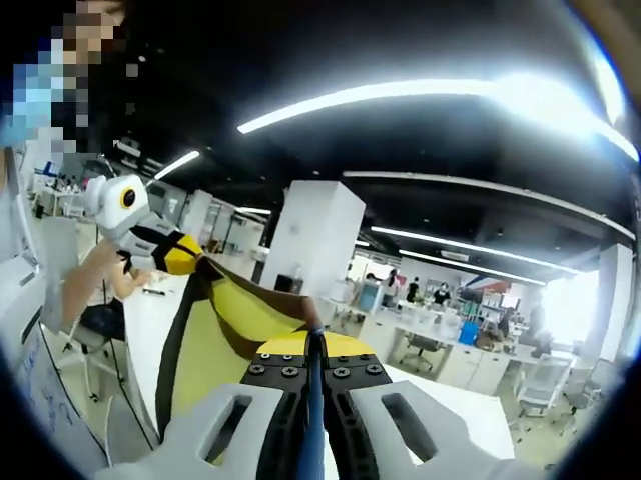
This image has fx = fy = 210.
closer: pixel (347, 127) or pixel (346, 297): pixel (347, 127)
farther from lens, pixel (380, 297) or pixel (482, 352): pixel (380, 297)
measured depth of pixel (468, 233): 3.94 m
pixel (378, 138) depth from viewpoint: 2.37 m
